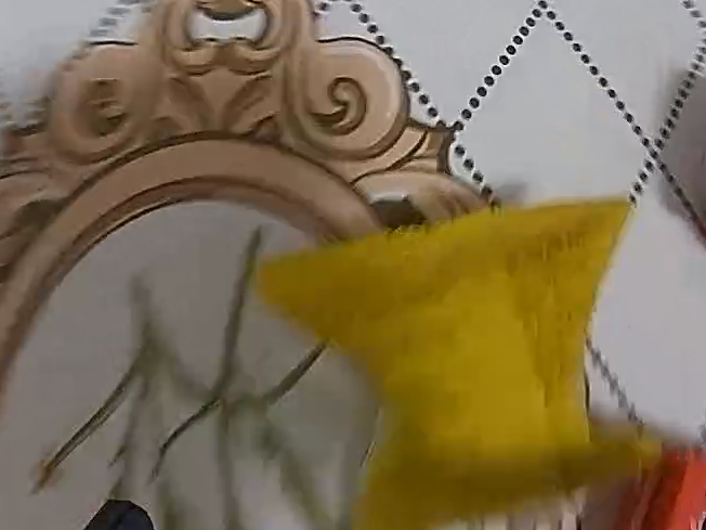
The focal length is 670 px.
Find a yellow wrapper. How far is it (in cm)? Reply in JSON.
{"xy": [474, 357], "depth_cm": 14.7}
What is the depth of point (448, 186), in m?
0.152
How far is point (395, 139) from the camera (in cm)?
15.1
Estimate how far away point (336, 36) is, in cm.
15.2
